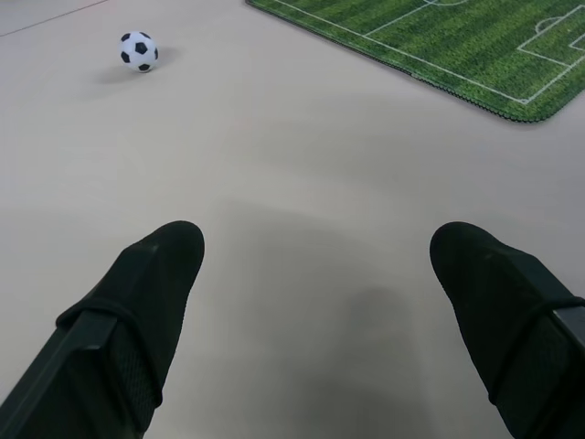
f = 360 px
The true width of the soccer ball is 0.024 m.
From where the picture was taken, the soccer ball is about 0.239 m away.
